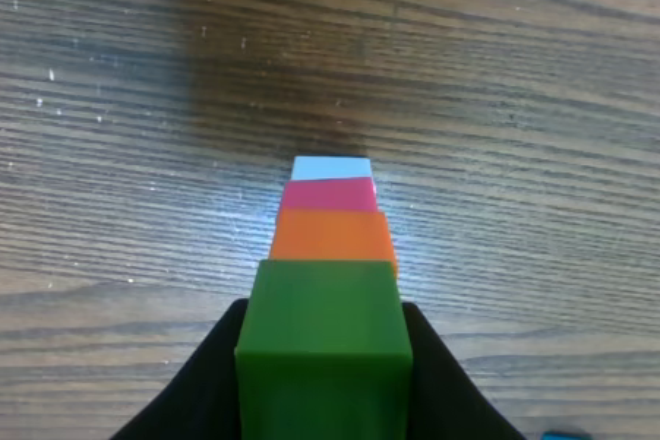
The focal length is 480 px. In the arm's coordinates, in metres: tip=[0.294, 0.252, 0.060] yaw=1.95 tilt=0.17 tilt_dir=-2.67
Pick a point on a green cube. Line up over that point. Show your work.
Green cube: pixel (325, 345)
Where the gripper would land: (322, 328)
Offset right in the image ~ 0.001 m
Offset up in the image ~ 0.011 m (as if seen from straight overhead; perspective puts the point's pixel below the landing spot)
Image right, in the arm's axes = (cos(yaw), sin(yaw)) = (cos(1.95), sin(1.95)) = (-0.370, 0.929)
Image up, in the arm's axes = (-sin(yaw), cos(yaw)) = (-0.929, -0.370)
Move = offset right * image right + offset up * image up = 0.001 * (-0.370, 0.929) + 0.011 * (-0.929, -0.370) = (-0.011, -0.003) m
New position = tip + move = (0.294, 0.252) + (-0.011, -0.003) = (0.283, 0.249) m
Length of the move = sqrt((-0.011)**2 + (-0.003)**2) = 0.011 m
Lined up before moving (within 0.02 m)? 0.011 < 0.02, so yes
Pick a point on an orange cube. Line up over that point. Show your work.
Orange cube: pixel (318, 234)
Where the gripper would land: (322, 328)
Offset right in the image ~ -0.002 m
Offset up in the image ~ 0.015 m
Image right, in the arm's axes = (cos(yaw), sin(yaw)) = (cos(1.95), sin(1.95)) = (-0.370, 0.929)
Image up, in the arm's axes = (-sin(yaw), cos(yaw)) = (-0.929, -0.370)
Move = offset right * image right + offset up * image up = -0.002 * (-0.370, 0.929) + 0.015 * (-0.929, -0.370) = (-0.013, -0.007) m
New position = tip + move = (0.294, 0.252) + (-0.013, -0.007) = (0.281, 0.245) m
Length of the move = sqrt((-0.013)**2 + (-0.007)**2) = 0.015 m
Lined up before moving (within 0.02 m)? 0.015 < 0.02, so yes
